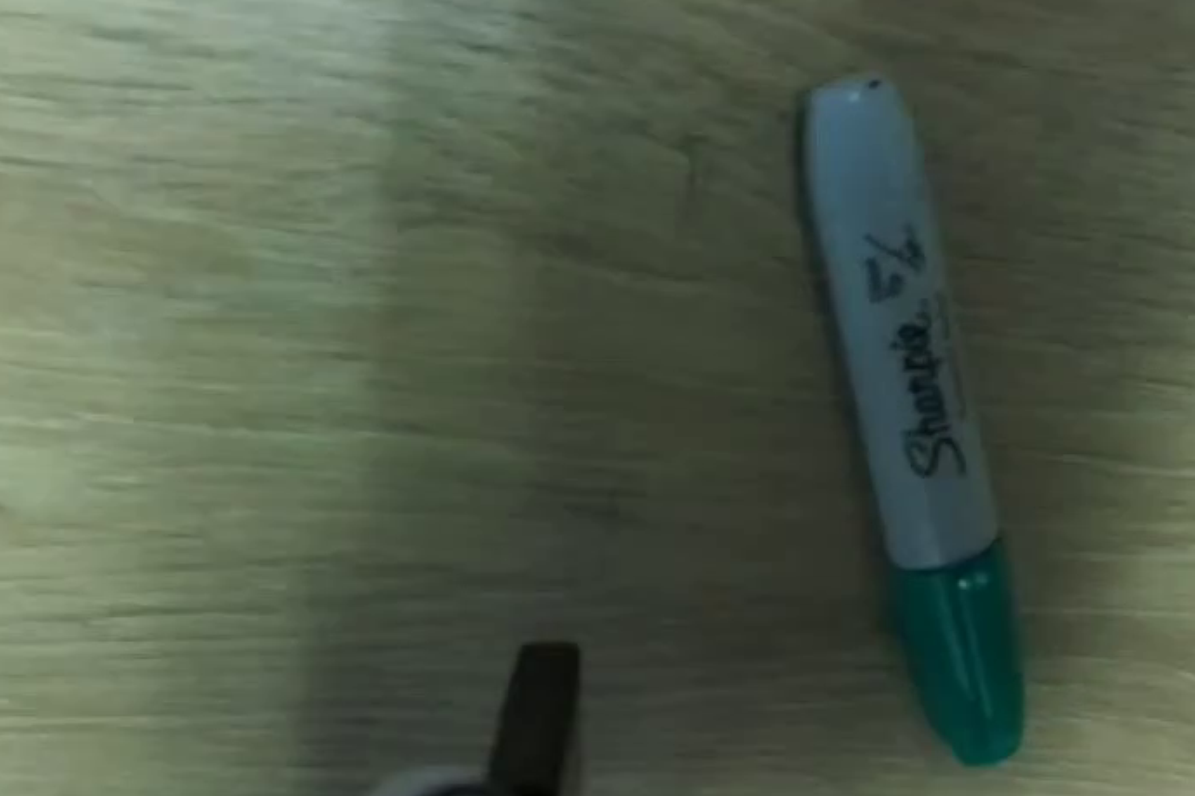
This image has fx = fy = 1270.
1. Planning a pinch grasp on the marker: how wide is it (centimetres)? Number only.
2.1
